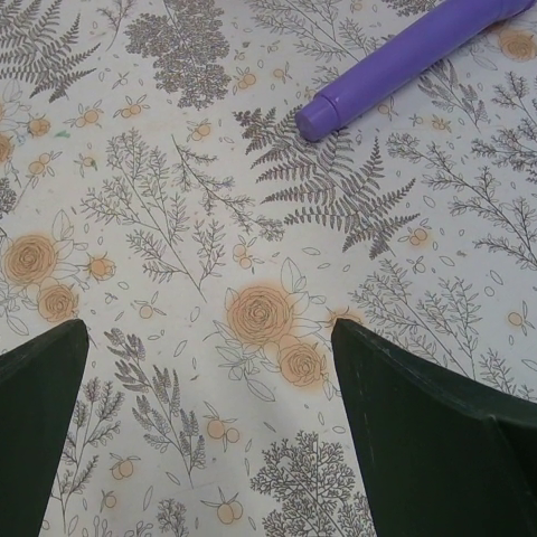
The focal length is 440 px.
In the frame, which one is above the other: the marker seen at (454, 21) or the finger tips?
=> The marker seen at (454, 21) appears above the finger tips in the frame.
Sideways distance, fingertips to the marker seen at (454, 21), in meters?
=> That's 0.176 m to the right.
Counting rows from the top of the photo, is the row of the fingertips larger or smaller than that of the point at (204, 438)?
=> The row number is smaller for the fingertips.
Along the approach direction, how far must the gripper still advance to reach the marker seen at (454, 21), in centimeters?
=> About 26.3 cm.
